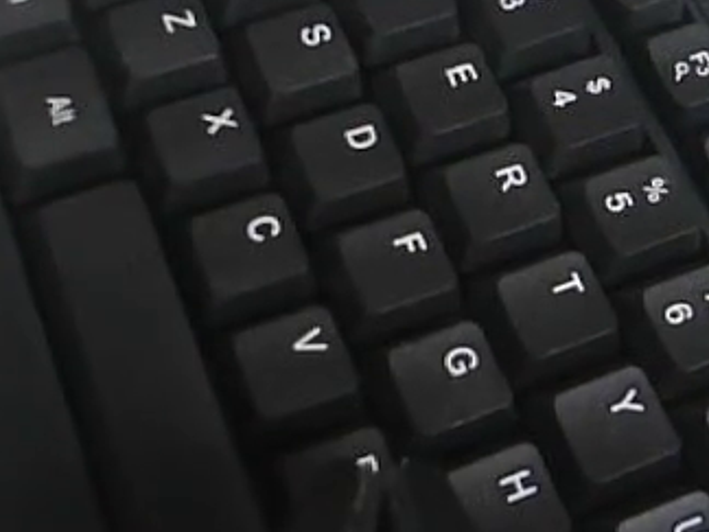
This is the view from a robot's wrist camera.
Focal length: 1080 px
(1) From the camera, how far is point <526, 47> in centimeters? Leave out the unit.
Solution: 17.0
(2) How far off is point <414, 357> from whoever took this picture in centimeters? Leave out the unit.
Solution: 14.9
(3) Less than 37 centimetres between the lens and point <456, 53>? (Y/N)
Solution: Y
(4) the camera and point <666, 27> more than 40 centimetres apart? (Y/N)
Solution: N
